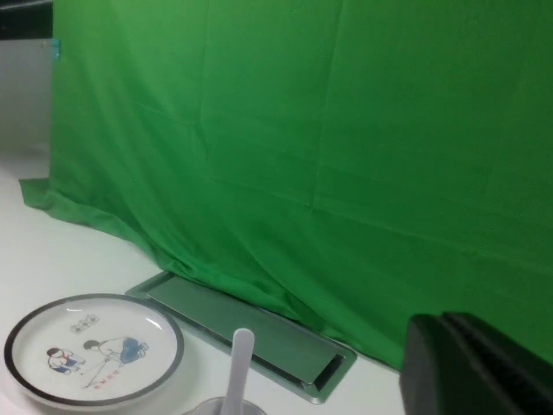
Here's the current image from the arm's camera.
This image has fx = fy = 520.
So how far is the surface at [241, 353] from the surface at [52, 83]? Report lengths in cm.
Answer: The real-world distance between the surface at [241, 353] and the surface at [52, 83] is approximately 61.9 cm.
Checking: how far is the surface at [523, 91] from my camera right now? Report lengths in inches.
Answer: The depth of the surface at [523, 91] is 20.5 in.
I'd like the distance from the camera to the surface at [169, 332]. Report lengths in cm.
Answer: The surface at [169, 332] has a depth from the camera of 61.7 cm.
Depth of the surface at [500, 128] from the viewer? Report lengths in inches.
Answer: The surface at [500, 128] is at a depth of 21.3 in.
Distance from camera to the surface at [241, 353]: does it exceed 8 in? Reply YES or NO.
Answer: YES
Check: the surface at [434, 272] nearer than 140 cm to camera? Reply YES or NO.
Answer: YES
